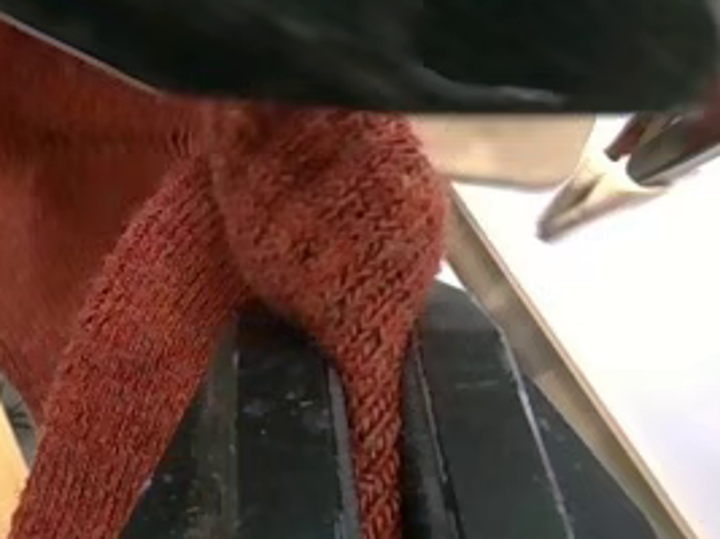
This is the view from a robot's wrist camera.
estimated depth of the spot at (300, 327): 7.8cm.
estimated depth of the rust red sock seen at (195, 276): 9.1cm.
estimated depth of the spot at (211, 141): 8.6cm.
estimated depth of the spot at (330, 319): 7.5cm.
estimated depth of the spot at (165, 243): 9.3cm.
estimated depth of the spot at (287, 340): 7.7cm.
